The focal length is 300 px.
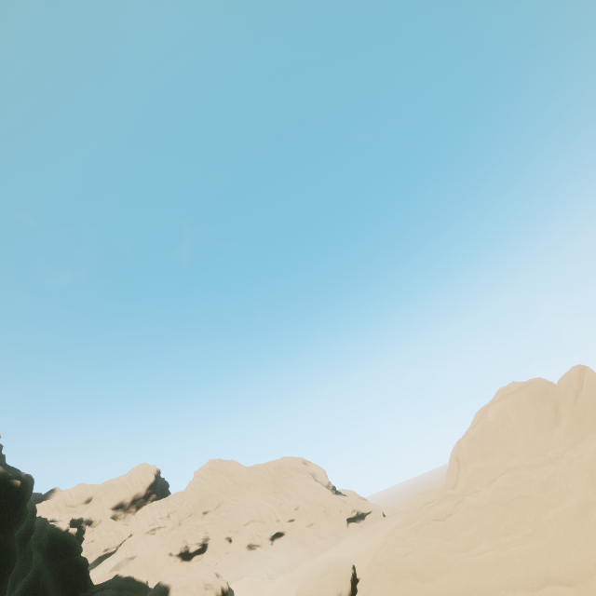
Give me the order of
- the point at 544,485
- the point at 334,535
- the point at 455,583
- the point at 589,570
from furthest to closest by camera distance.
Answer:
the point at 334,535
the point at 544,485
the point at 455,583
the point at 589,570

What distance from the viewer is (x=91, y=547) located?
60.0m

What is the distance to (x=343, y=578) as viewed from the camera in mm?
33969

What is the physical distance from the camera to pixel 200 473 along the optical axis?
3031 inches

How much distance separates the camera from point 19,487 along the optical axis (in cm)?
2431

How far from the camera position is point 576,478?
12.1 m

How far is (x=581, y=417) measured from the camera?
14273mm

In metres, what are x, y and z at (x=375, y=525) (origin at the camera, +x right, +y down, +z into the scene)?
(13.53, 39.61, 51.84)

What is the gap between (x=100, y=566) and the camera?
5719 cm

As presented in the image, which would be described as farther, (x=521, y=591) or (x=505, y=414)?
(x=505, y=414)

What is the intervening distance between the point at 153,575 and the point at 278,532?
78.7 ft

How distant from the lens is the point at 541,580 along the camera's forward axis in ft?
35.9

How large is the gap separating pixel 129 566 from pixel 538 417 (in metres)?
75.0

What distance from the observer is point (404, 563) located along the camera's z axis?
14.1 metres

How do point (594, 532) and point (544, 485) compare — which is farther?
point (544, 485)

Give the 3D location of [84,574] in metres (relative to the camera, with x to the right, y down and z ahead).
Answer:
(-26.78, 34.60, 37.34)

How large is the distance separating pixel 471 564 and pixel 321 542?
51921 millimetres

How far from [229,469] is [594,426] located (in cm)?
7741

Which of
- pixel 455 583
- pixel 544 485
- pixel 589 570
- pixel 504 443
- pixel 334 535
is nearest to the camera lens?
pixel 589 570

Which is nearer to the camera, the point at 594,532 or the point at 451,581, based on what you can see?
the point at 594,532

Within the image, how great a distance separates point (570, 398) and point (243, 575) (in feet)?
202

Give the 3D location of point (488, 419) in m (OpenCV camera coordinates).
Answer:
(11.51, 7.35, 18.02)

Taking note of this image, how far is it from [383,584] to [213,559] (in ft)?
193
